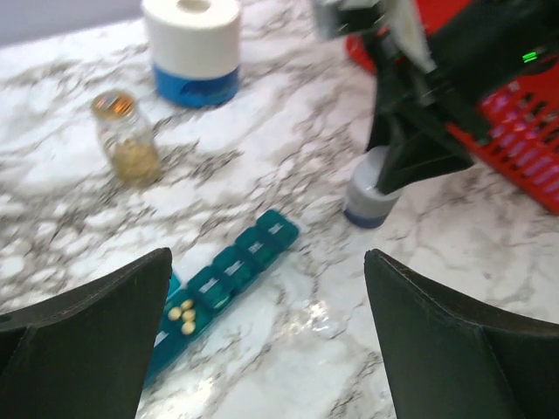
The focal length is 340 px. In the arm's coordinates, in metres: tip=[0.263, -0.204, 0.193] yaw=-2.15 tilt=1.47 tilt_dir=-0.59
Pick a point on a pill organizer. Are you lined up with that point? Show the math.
Pill organizer: pixel (195, 305)
Where the gripper would land, going straight down: (255, 349)
Error right in the picture ≈ -0.055 m
Error up in the picture ≈ 0.035 m
Picture right, in the arm's axes = (cos(yaw), sin(yaw)) = (cos(-2.15), sin(-2.15)) = (-0.547, -0.837)
Picture up, in the arm's axes = (-sin(yaw), cos(yaw)) = (0.837, -0.547)
Move = error right × picture right + error up × picture up = -0.055 × (-0.547, -0.837) + 0.035 × (0.837, -0.547) = (0.059, 0.027) m
Goal = tip + move = (0.263, -0.204) + (0.059, 0.027) = (0.322, -0.177) m
Length of the move = √(0.059² + 0.027²) = 0.065 m
Lined up (within 0.02 m)? 0.065 ≥ 0.02, so no
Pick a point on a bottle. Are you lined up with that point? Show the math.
Bottle: pixel (125, 133)
Where the gripper would land, going straight down: (255, 349)
Error right in the picture ≈ -0.127 m
Error up in the picture ≈ 0.168 m
Picture right, in the arm's axes = (cos(yaw), sin(yaw)) = (cos(-2.15), sin(-2.15)) = (-0.547, -0.837)
Picture up, in the arm's axes = (-sin(yaw), cos(yaw)) = (0.837, -0.547)
Move = error right × picture right + error up × picture up = -0.127 × (-0.547, -0.837) + 0.168 × (0.837, -0.547) = (0.210, 0.014) m
Goal = tip + move = (0.263, -0.204) + (0.210, 0.014) = (0.473, -0.190) m
Length of the move = √(0.210² + 0.014²) = 0.210 m
Lined up (within 0.02 m)? 0.210 ≥ 0.02, so no
